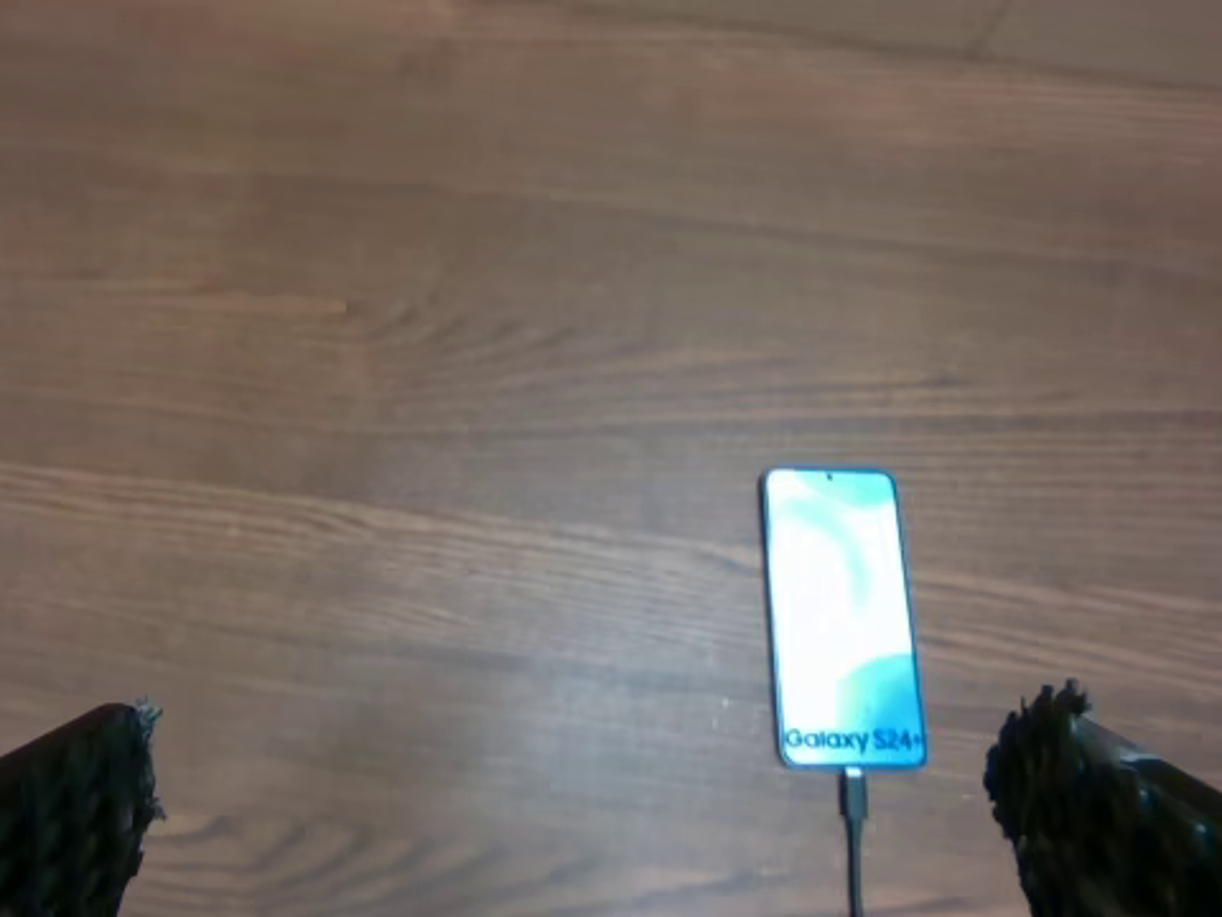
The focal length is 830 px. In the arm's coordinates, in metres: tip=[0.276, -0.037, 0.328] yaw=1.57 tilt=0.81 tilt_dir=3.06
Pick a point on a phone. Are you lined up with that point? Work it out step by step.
Phone: at (836, 559)
Where the gripper would land if it went straight down: (491, 762)
Error right in the image ≈ 0.186 m
Error up in the image ≈ 0.106 m
Image right, in the arm's axes = (cos(yaw), sin(yaw)) = (cos(1.57), sin(1.57)) = (0.001, 1.000)
Image up, in the arm's axes = (-sin(yaw), cos(yaw)) = (-1.000, 0.001)
Move = error right · image right + error up · image up = 0.186 · (0.001, 1.000) + 0.106 · (-1.000, 0.001) = (-0.106, 0.186) m
New position = tip + move = (0.276, -0.037) + (-0.106, 0.186) = (0.170, 0.149) m
Distance to move = √((-0.106)² + 0.186²) = 0.214 m
Lined up (within 0.02 m)? 0.214 ≥ 0.02, so no
